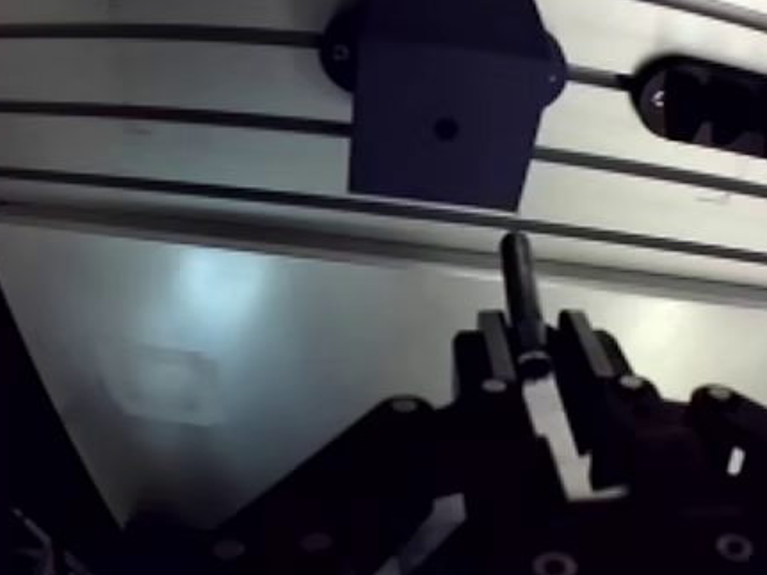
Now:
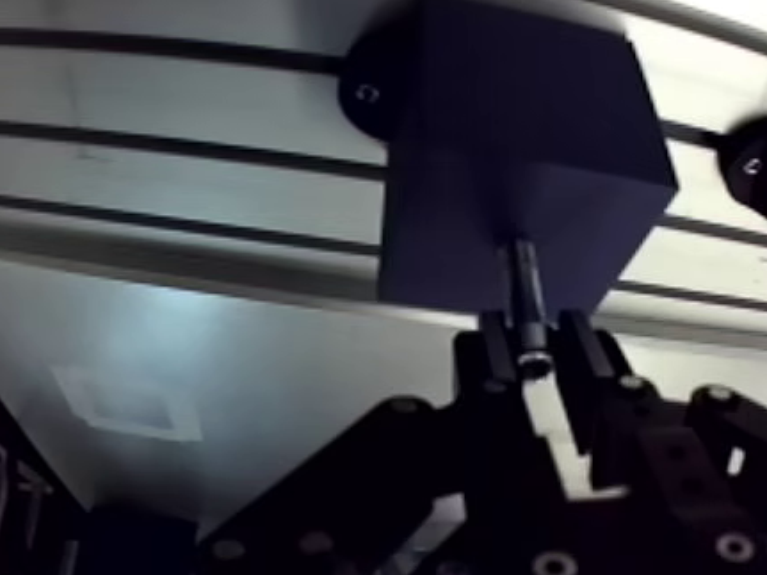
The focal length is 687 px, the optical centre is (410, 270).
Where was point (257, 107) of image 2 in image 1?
[263, 79]
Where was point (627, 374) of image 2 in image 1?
on the gripper
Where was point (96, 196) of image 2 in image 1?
[139, 167]
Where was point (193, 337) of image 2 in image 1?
[217, 299]
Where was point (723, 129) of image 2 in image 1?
[630, 71]
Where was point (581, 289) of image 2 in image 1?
[503, 175]
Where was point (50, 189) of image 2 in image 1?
[102, 162]
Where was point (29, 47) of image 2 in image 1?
[92, 38]
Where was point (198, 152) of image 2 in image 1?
[220, 122]
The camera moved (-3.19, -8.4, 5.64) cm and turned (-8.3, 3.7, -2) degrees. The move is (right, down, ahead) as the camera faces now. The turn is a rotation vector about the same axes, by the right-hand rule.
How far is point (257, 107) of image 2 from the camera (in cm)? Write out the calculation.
Same point in image 1: (263, 79)
Lens distortion: too large to triangulate
Depth by eye ≈ 25.3 cm
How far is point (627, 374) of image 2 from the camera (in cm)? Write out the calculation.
Same point in image 1: it moves with the camera, so can't triangulate
Depth by eye ≈ 14.2 cm
